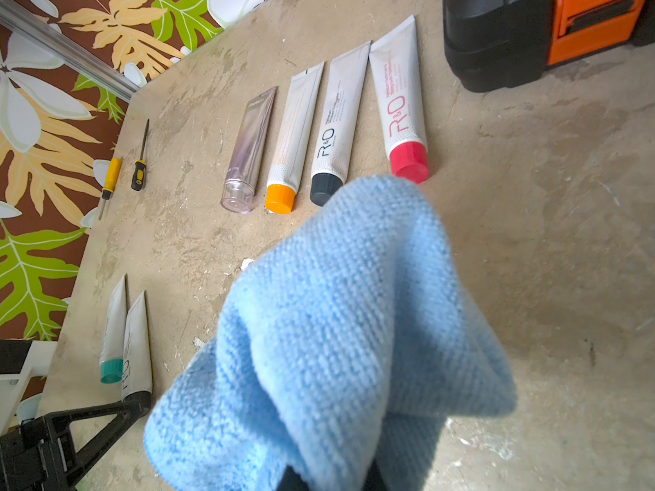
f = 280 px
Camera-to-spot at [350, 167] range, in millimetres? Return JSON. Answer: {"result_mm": 265}
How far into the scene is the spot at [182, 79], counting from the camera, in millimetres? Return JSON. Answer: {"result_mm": 539}
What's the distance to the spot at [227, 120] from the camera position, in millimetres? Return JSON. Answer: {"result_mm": 410}
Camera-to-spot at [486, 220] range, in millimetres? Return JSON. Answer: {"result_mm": 191}
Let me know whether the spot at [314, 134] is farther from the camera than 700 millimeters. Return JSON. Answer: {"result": false}
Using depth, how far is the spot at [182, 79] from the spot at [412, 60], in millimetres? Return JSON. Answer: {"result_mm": 492}
